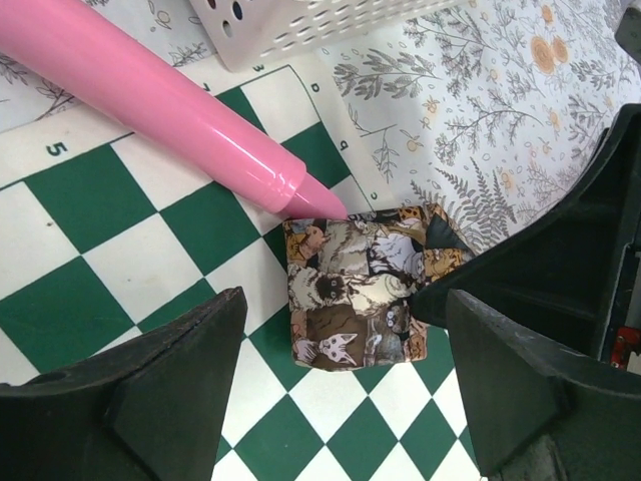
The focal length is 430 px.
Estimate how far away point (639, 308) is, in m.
0.15
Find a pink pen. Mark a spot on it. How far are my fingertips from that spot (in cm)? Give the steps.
Where the fingertips would meet: pixel (343, 299), depth ≈ 14.9 cm
Pink pen: pixel (51, 34), depth ≈ 15.6 cm
Ahead = object depth - fingertip depth = 15.6 - 14.9 = 0.7 cm
Right of the fingertips ≈ -10.7 cm
Down from the fingertips ≈ -9.6 cm
Total distance = sqrt(ahead^2 + right^2 + down^2) = sqrt(0.7^2 + (-10.7)^2 + (-9.6)^2) = 14.4 cm
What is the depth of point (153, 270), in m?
0.20
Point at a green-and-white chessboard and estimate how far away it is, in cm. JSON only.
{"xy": [86, 237], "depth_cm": 18.2}
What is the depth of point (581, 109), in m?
0.46
